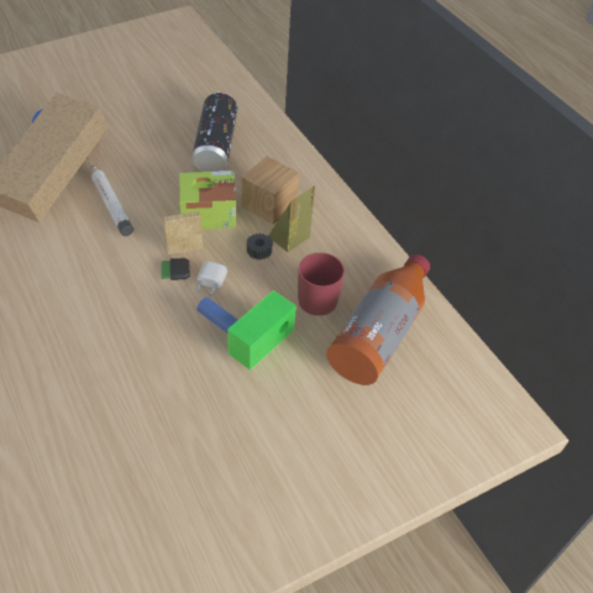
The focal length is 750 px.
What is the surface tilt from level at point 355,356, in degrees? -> 89°.
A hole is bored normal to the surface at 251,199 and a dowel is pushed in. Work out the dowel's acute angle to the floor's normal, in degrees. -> 90°.
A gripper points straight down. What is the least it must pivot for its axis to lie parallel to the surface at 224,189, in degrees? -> 90°.
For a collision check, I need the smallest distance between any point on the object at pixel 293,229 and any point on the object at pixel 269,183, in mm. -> 12 mm.
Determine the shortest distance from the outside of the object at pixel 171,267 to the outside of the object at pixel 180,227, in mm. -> 13 mm.
